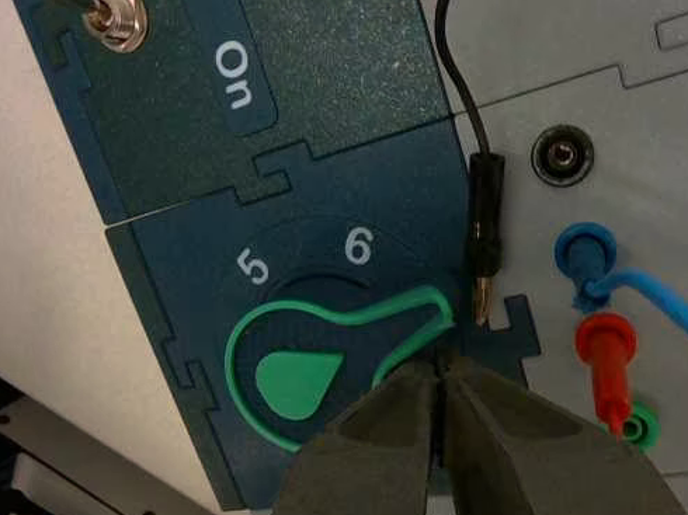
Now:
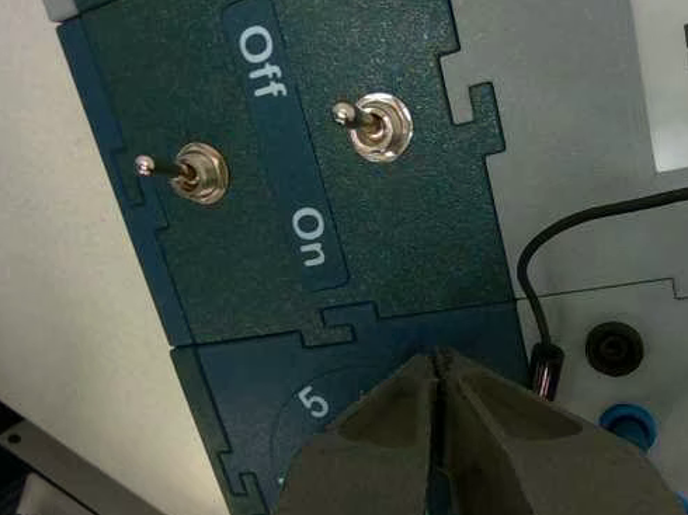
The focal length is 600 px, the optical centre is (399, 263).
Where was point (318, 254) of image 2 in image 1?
[244, 93]
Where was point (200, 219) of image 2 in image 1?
[122, 70]
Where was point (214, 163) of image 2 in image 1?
[130, 1]
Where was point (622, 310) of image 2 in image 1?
[567, 110]
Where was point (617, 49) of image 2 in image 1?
out of view
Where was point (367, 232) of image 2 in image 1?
[292, 59]
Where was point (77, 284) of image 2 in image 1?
[42, 224]
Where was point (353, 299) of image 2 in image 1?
[283, 140]
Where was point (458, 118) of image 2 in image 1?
out of view
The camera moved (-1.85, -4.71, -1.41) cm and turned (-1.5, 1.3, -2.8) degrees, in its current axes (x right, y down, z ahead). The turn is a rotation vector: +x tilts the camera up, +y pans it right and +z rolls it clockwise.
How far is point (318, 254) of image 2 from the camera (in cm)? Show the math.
Same point in image 1: (244, 93)
Lens distortion: small
Without the rotation = (244, 93) rotated by (1.5, -1.3, 2.8) degrees = (237, 67)
Disparity in y = 67 − 254 = -187 px
Pixels from centre = 67 − 263 = -196 px
Depth = (focal length × move down − pixels from centre × move ahead) ÷ disparity = (600 × (-4.71) − (-196) × (-1.41)) ÷ (-187) = (-2826 − 276.36) ÷ (-187) = -3102.36 ÷ (-187) = 16.6 cm
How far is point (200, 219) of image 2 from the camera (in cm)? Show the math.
Same point in image 1: (122, 70)
Lens distortion: small
Without the rotation = (122, 70) rotated by (1.5, -1.3, 2.8) degrees = (113, 36)
Disparity in y = 36 − 219 = -183 px
Pixels from centre = 36 − 263 = -227 px
Depth = (focal length × move down − pixels from centre × move ahead) ÷ disparity = (600 × (-4.71) − (-227) × (-1.41)) ÷ (-183) = (-2826 − 320.07) ÷ (-183) = -3146.07 ÷ (-183) = 17.2 cm
